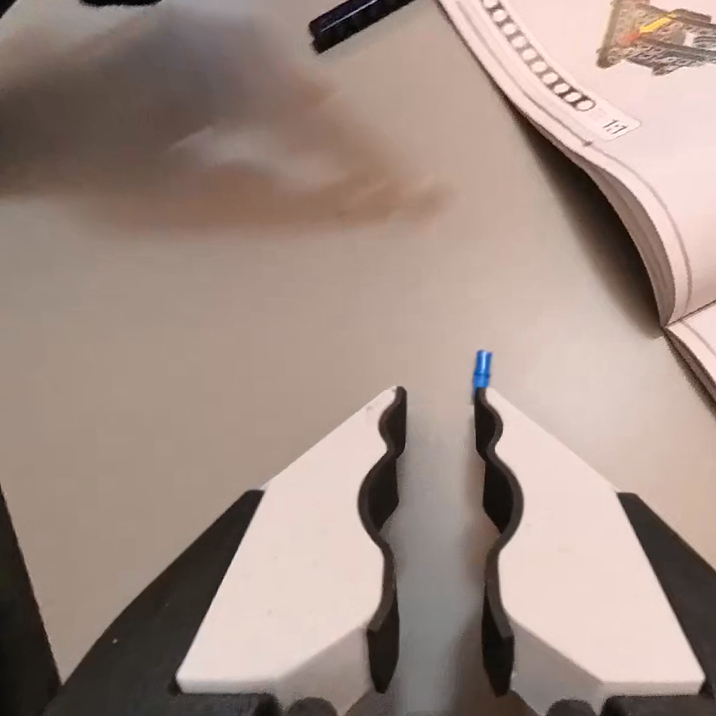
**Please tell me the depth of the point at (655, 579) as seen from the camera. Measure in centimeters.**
That's 6.5 centimeters.

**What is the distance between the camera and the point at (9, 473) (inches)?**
Close to 7.9 inches.

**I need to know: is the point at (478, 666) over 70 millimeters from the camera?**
yes

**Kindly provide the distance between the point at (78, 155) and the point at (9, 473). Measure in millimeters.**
Approximately 134 millimeters.

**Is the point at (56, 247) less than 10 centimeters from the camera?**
no

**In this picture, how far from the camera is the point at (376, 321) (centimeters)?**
Estimated at 18.3 centimeters.

